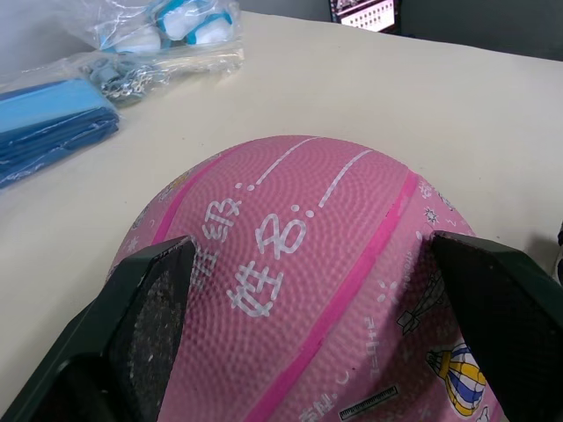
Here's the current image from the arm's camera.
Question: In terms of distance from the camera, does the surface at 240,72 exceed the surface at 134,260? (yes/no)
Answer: yes

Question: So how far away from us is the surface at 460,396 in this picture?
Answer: 0.087 metres

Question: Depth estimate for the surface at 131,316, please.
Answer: 0.062 metres

